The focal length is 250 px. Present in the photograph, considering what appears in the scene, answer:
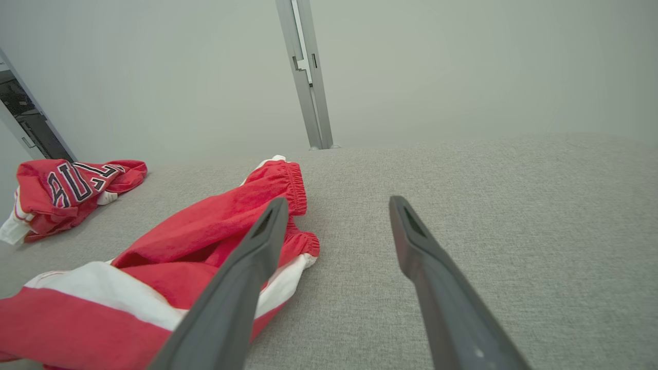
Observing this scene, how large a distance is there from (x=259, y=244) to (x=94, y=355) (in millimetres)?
179

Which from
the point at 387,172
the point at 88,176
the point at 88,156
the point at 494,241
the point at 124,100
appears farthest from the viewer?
the point at 88,156

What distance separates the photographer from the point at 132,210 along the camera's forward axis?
37.9 cm

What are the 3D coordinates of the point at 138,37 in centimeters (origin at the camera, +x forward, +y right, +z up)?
(69.7, -54.1, 41.9)

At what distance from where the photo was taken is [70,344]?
0.530 ft

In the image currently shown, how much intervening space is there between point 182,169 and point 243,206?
1.140 ft

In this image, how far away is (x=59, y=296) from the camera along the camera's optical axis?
0.605 ft

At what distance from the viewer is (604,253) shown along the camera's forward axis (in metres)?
0.195

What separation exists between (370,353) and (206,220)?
0.160 meters

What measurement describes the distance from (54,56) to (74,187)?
76.1cm

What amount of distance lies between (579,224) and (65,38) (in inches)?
49.04

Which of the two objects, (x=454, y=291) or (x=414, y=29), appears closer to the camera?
(x=454, y=291)

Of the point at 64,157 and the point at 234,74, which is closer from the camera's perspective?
the point at 234,74

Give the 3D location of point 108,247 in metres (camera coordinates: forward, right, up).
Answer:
(0.310, -0.277, -0.080)

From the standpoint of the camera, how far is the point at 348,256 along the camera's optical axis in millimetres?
235

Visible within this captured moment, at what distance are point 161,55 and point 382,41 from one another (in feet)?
2.046

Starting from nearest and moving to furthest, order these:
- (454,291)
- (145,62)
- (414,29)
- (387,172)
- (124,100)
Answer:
(454,291) → (387,172) → (414,29) → (145,62) → (124,100)

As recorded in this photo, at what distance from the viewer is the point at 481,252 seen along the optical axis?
0.216 m

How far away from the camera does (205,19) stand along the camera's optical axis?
0.649 metres

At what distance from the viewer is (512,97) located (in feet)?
2.069

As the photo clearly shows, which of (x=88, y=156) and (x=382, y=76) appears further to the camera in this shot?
(x=88, y=156)

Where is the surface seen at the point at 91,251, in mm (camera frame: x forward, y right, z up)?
(314, -304, -85)

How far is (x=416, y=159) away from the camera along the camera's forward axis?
371 mm
